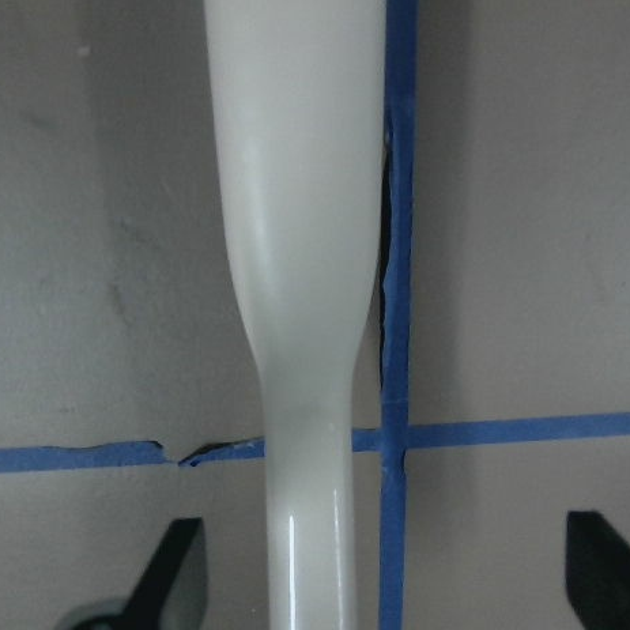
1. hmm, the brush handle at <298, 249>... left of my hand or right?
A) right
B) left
B
